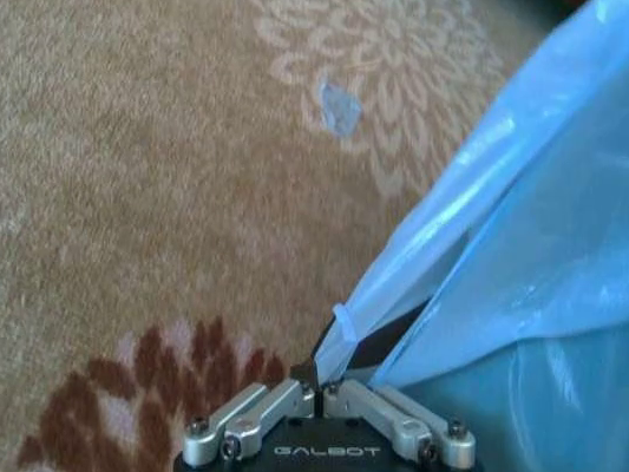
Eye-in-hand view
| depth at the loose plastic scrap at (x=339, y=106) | 44.4 cm. |
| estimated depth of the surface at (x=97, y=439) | 23.4 cm. |
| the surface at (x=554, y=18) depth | 81.9 cm. |
